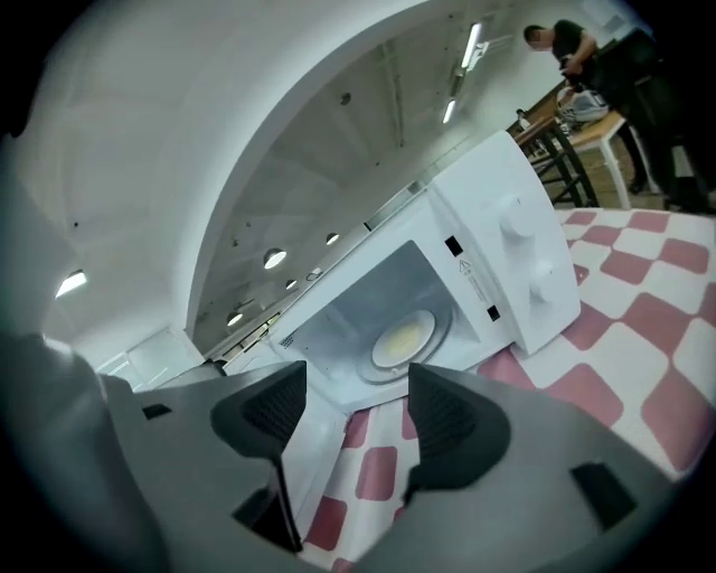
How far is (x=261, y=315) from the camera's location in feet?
17.44

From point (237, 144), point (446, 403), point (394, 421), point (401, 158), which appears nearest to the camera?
point (446, 403)

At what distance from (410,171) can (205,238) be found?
5002 millimetres

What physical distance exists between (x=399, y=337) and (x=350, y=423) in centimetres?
20.6

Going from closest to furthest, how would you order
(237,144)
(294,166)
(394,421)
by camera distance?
(394,421) → (237,144) → (294,166)

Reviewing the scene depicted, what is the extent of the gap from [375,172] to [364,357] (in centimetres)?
525.7

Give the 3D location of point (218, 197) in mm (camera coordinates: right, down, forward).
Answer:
(-1142, -696, 1050)

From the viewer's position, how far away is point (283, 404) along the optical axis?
66mm

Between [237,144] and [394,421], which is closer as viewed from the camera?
[394,421]

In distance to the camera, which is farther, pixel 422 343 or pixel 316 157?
pixel 316 157

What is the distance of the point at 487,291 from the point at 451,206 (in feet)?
0.37

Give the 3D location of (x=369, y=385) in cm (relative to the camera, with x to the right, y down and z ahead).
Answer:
(2.0, 19.5, 29.1)

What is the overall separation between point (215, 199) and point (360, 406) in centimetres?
171.0

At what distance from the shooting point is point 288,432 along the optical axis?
0.07 meters

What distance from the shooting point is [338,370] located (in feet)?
1.13

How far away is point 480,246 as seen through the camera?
13.1cm

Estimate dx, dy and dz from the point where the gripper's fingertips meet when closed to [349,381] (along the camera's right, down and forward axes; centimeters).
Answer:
(-1.4, 15.8, 22.7)

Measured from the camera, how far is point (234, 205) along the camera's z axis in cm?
125.1

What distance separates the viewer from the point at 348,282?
0.21m

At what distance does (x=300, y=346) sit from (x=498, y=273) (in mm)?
331

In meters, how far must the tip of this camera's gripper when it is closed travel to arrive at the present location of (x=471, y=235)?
0.15

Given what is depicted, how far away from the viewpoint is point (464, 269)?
169 millimetres

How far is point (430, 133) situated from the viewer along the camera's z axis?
3.56 m

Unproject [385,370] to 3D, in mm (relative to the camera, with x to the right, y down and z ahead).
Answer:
(49, 166, 295)

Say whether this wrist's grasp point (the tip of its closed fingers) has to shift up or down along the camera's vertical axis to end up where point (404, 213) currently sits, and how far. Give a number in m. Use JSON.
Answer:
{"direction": "up", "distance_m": 0.127}

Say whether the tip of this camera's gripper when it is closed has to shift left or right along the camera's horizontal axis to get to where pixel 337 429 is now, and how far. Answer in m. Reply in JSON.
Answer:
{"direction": "left", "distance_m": 0.034}

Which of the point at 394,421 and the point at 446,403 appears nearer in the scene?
the point at 446,403
